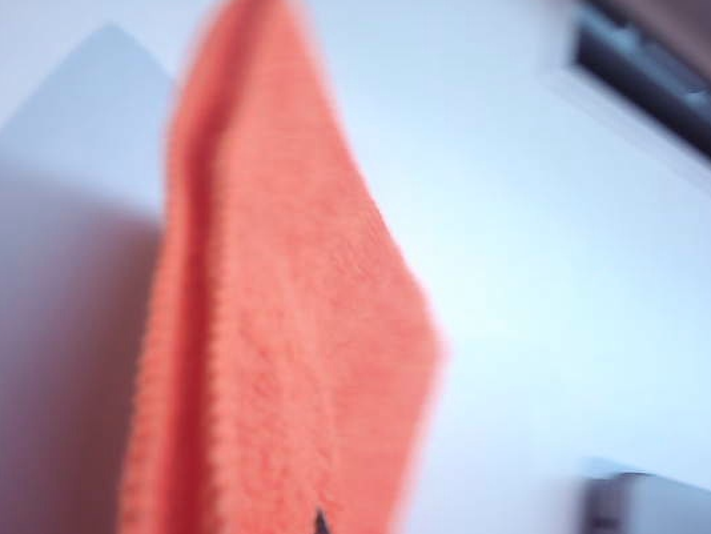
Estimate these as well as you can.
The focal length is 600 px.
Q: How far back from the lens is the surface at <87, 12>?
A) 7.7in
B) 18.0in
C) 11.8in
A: A) 7.7in
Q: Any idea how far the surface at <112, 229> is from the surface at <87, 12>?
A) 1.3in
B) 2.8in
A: B) 2.8in
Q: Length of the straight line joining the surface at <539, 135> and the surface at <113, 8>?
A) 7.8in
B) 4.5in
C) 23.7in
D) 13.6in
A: A) 7.8in
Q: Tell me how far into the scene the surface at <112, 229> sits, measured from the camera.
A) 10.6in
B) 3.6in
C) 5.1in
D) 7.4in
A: D) 7.4in
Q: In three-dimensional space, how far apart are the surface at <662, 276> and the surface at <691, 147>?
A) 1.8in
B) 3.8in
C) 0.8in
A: B) 3.8in
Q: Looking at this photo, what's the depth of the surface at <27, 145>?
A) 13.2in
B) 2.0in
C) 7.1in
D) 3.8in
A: C) 7.1in
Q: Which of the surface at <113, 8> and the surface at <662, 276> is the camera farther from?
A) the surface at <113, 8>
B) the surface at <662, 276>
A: B) the surface at <662, 276>
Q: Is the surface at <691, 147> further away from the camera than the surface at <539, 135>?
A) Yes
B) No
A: A) Yes
